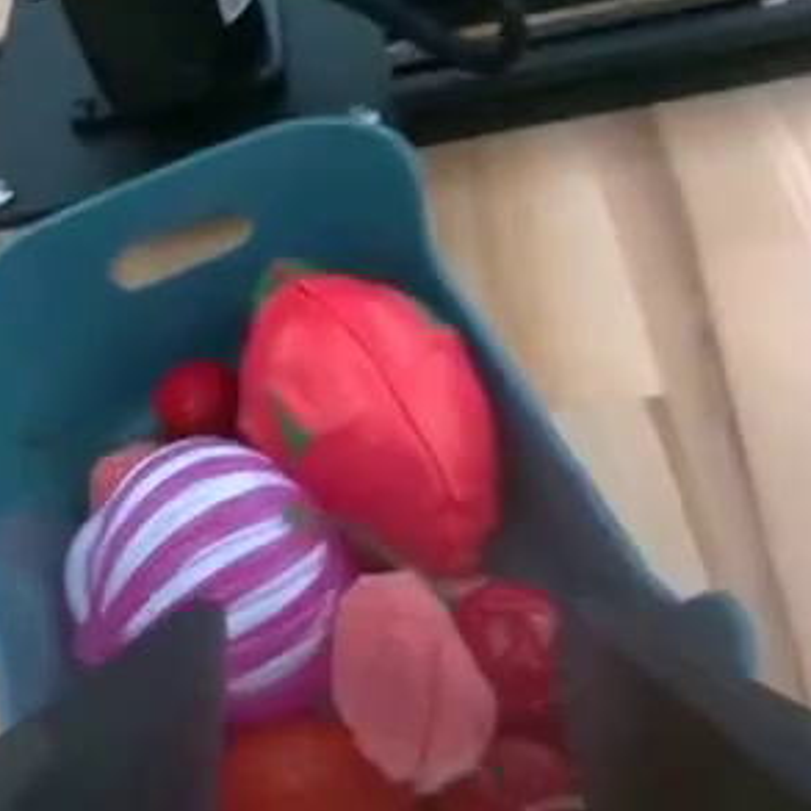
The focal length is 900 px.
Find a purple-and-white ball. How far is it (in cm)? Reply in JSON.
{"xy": [206, 532], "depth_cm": 14.8}
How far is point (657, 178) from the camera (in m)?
0.247
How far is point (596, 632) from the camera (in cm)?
9.4
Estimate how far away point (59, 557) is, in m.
0.175
